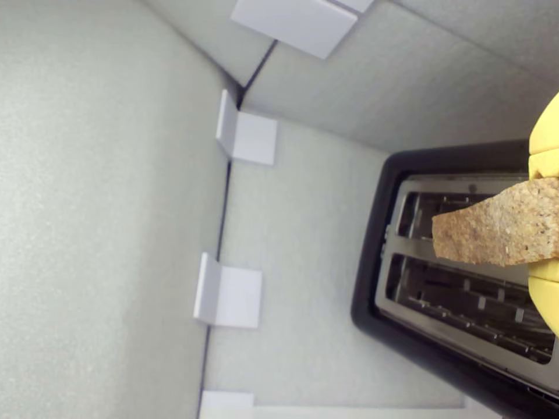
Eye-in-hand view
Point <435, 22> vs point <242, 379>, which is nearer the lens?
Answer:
point <435, 22>
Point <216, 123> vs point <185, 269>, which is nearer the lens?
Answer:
point <185, 269>
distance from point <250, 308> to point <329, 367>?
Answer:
around 13.1 cm
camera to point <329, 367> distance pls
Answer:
around 55.0 cm
